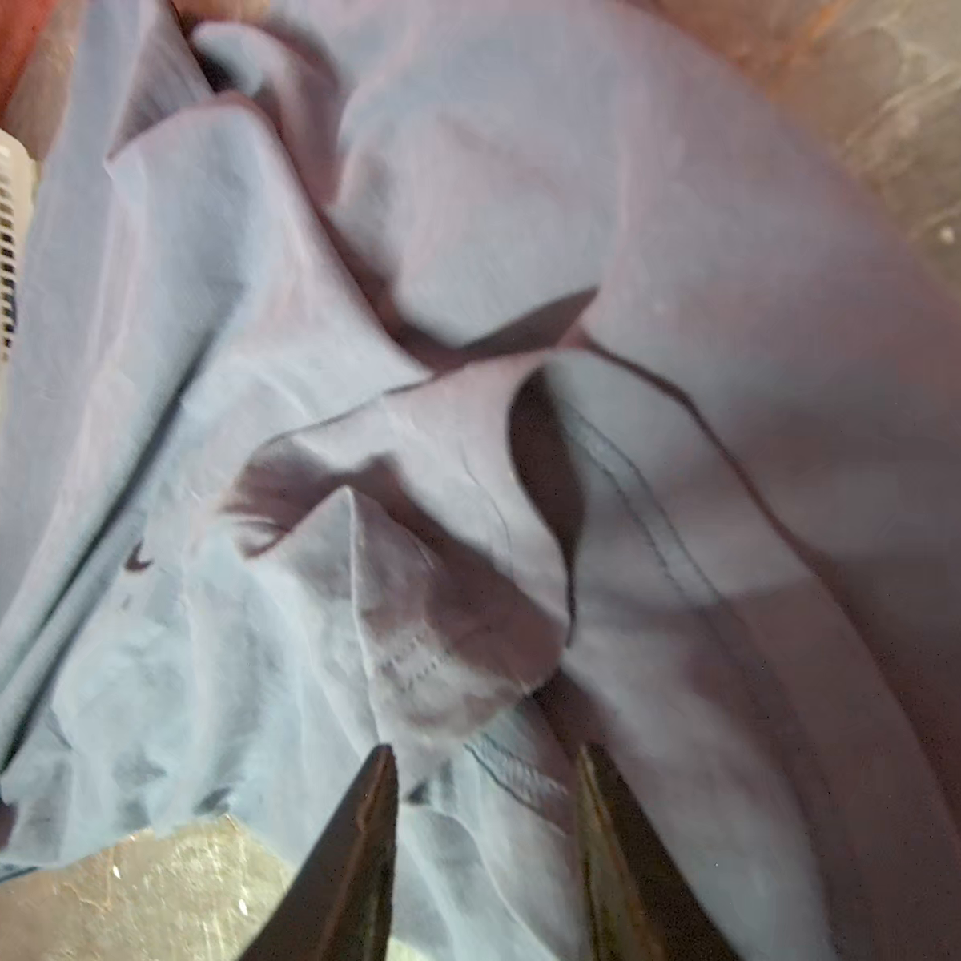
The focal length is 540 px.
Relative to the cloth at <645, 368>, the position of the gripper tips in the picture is lower.
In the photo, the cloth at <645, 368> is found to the right of the gripper.
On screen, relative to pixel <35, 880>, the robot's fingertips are higher.
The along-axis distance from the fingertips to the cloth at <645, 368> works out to 3.8 centimeters.
